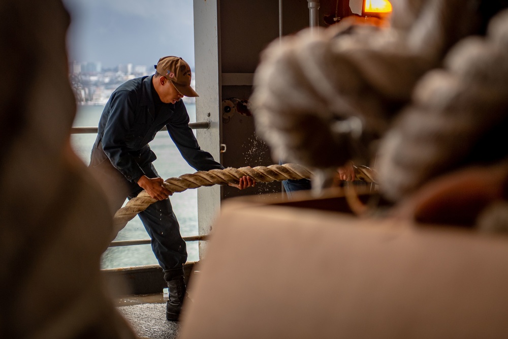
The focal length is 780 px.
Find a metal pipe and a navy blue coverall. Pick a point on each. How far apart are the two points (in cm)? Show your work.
Metal pipe: at (164, 128), depth ~ 454.8 cm
Navy blue coverall: at (137, 159), depth ~ 432.7 cm
Difference in the image plane ~ 22.3 cm
Depth difference = 454.8 - 432.7 = 22.1 cm
Total distance = sqrt(difference in the image plane**2 + depth difference**2) = sqrt(22.3**2 + 22.1**2) = 31.4 cm
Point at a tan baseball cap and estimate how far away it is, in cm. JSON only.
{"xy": [177, 73], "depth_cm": 422.9}
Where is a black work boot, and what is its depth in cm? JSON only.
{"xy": [175, 298], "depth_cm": 437.6}
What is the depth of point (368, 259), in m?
1.841
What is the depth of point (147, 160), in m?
4.401
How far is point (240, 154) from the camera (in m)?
5.076
